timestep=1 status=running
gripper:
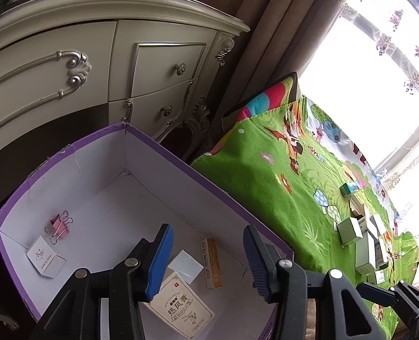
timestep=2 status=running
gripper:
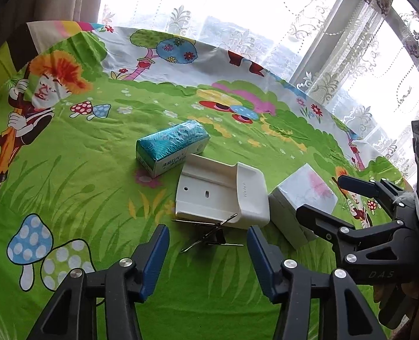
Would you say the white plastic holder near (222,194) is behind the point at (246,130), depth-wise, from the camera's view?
no

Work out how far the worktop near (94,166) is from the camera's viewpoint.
approximately 14.5 cm

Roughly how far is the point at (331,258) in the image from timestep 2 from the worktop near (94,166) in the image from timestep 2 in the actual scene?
approximately 28.7 cm

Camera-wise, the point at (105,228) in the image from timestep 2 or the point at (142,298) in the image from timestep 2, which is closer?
the point at (142,298) in the image from timestep 2

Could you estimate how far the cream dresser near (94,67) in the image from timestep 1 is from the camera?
approximately 19.6 cm

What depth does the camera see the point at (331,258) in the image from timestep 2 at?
approximately 16.7 cm

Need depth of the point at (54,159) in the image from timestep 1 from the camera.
approximately 15.9 cm

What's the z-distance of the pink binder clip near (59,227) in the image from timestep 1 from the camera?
approximately 18.3 cm

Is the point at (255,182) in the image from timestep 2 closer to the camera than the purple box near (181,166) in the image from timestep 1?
yes

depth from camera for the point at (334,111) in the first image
approximately 58.2 cm

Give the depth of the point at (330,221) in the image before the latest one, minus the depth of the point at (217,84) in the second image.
-8.5 cm

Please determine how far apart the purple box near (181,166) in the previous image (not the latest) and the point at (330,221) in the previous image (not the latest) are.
approximately 28.3 cm

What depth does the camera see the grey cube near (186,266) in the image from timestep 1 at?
approximately 20.8 cm

